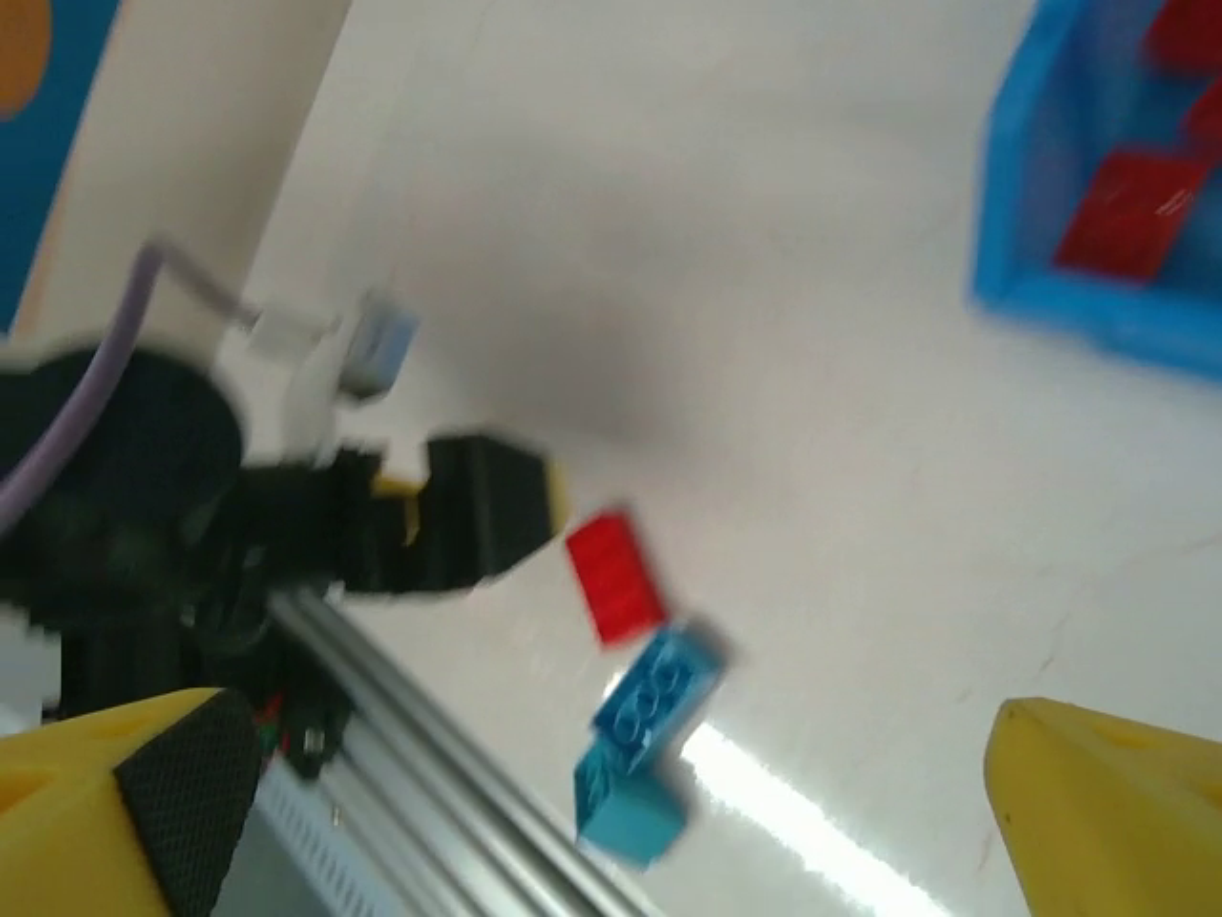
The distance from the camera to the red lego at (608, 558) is 0.380 m.
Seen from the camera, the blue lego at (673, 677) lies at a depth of 0.352 m.
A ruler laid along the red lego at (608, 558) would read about 0.063 m.
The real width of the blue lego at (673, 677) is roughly 0.036 m.
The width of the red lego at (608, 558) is 0.034 m.
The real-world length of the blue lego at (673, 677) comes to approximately 0.069 m.
